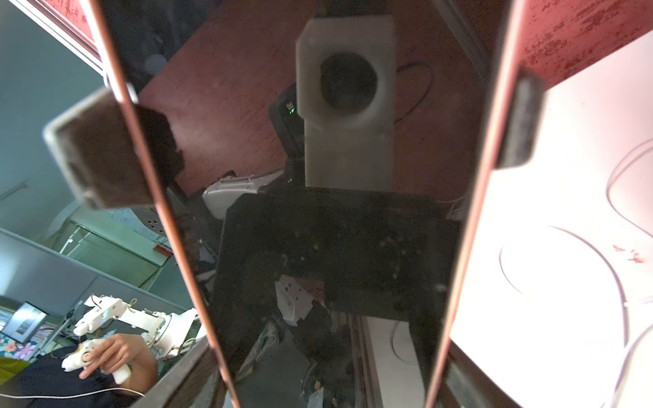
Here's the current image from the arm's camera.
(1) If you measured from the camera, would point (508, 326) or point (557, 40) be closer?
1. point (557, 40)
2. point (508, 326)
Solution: 2
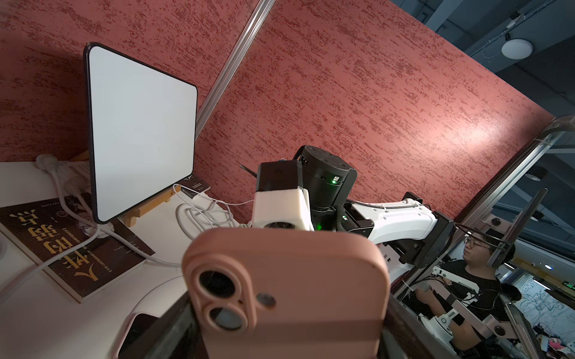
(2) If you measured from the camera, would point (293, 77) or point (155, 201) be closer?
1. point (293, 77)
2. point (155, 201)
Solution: 2
